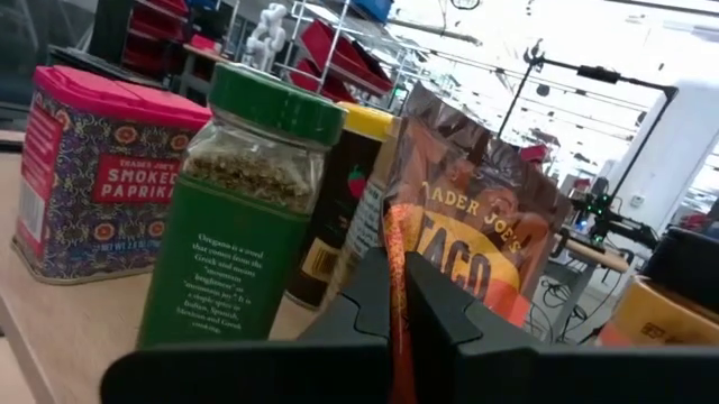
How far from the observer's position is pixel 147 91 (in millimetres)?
171

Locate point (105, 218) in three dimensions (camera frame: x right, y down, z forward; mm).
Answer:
(-108, 6, 152)

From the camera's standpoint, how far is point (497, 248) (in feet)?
0.434

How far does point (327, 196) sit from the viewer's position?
18.7 centimetres

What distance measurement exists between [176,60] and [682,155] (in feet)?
16.745

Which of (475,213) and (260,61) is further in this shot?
(260,61)

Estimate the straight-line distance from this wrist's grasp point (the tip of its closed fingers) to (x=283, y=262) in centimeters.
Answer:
3.6

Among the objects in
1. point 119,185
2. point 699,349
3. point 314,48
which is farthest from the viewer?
point 314,48

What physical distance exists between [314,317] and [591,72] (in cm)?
296.9

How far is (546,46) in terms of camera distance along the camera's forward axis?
13.480 feet

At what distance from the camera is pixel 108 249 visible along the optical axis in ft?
0.519

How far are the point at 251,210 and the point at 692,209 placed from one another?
14.489 ft

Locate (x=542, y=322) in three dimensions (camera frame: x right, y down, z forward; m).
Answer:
(1.182, 0.776, 2.363)

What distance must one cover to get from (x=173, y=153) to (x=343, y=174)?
0.256 ft

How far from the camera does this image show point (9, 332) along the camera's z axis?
0.130 m

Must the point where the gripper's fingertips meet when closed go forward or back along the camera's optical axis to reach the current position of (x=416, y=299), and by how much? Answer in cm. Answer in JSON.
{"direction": "back", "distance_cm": 3.0}

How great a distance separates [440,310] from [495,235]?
0.238 feet

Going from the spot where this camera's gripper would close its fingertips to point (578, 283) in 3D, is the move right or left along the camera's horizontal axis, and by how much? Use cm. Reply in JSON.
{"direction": "right", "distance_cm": 128.4}

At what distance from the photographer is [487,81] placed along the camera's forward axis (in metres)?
4.500

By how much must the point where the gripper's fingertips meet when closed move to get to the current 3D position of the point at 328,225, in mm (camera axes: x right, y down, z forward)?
(-28, -8, 80)

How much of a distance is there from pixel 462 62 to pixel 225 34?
2.898 metres

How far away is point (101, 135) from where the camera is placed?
13.7cm

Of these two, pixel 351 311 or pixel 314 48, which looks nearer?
pixel 351 311

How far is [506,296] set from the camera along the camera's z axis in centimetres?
13.1

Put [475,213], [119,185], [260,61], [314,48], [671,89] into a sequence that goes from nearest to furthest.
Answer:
[475,213], [119,185], [671,89], [314,48], [260,61]

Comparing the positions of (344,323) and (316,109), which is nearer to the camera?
(344,323)

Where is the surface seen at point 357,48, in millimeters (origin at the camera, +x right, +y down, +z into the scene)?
(-33, -1366, 3177)
